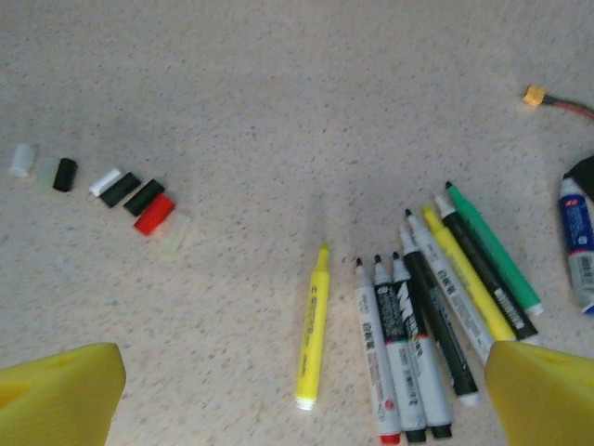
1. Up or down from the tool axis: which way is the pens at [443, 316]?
Down
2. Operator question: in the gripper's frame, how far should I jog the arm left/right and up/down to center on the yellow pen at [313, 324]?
Right 0.4 in, down 4.4 in
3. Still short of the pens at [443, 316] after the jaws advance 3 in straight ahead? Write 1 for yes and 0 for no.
1
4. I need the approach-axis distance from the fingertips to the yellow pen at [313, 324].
5.6 in
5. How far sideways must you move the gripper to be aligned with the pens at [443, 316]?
Right 4.1 in
